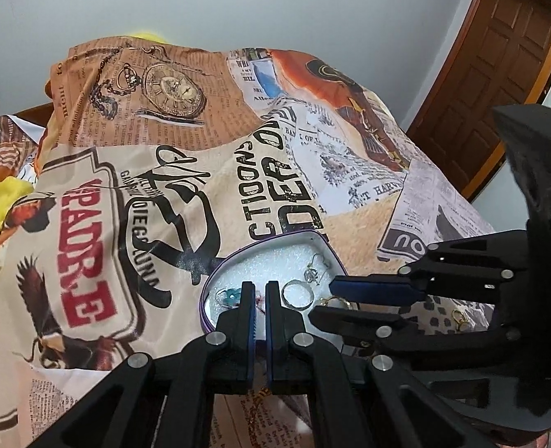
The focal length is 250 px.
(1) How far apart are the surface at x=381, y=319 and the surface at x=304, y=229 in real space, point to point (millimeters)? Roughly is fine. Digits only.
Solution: 129
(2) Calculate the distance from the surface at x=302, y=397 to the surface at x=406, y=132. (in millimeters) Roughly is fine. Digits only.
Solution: 2325
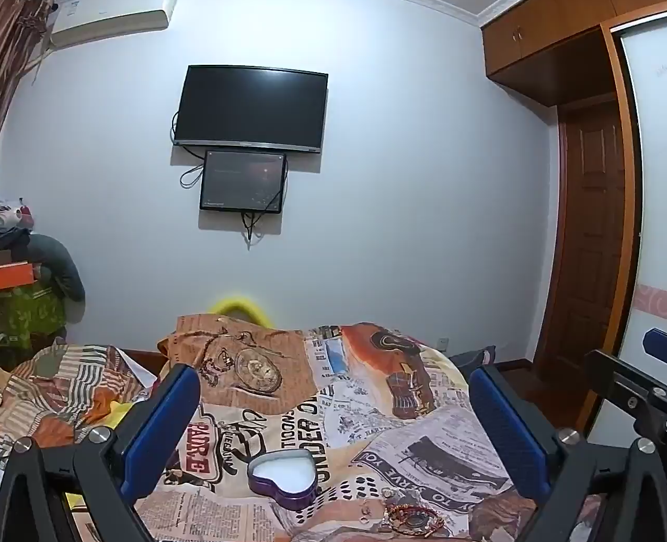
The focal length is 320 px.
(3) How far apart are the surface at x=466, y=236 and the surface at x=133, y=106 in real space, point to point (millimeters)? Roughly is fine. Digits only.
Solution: 2030
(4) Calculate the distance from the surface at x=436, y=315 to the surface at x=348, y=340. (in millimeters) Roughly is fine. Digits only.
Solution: 1031
